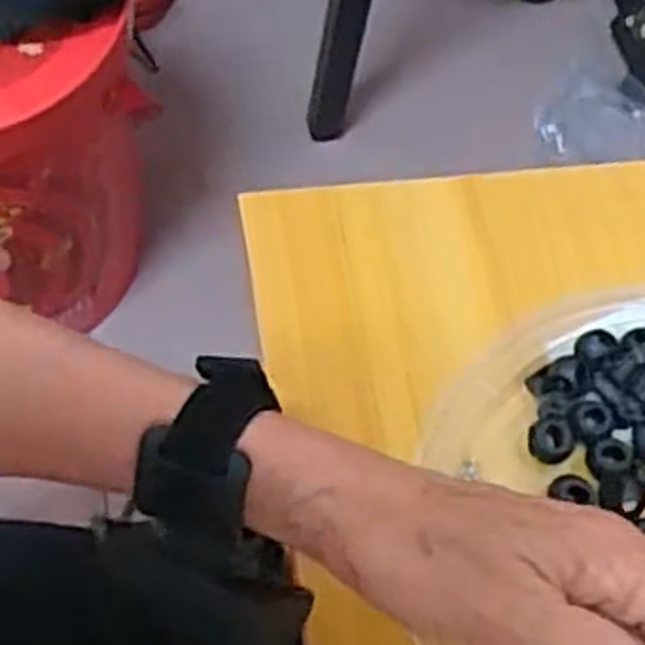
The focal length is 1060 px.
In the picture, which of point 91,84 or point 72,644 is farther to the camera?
point 91,84

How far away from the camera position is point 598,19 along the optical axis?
1150mm

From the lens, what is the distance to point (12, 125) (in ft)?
2.162

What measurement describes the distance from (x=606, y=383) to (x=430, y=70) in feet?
2.548

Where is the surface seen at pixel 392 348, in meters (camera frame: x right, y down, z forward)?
(0.029, 0.011, 0.454)

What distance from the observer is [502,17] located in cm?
117.5

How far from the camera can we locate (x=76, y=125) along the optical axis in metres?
0.708

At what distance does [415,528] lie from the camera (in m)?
0.298

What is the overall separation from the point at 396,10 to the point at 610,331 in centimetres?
82.0

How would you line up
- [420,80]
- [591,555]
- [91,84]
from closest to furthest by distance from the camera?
[591,555] → [91,84] → [420,80]

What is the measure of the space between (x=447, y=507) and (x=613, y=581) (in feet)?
0.154

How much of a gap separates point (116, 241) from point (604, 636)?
0.631m

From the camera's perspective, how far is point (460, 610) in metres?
0.288

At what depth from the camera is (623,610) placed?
0.290m

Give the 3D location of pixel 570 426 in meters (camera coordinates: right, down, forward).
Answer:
(0.097, 0.040, 0.428)

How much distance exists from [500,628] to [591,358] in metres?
0.176

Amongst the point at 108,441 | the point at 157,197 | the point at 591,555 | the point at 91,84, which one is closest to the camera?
the point at 591,555

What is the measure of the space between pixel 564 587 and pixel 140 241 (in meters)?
0.683

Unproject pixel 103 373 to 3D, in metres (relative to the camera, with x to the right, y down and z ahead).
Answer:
(-0.068, 0.016, 0.327)

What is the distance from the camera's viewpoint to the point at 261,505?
313 mm

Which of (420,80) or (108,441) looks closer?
(108,441)

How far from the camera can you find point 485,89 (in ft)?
3.719
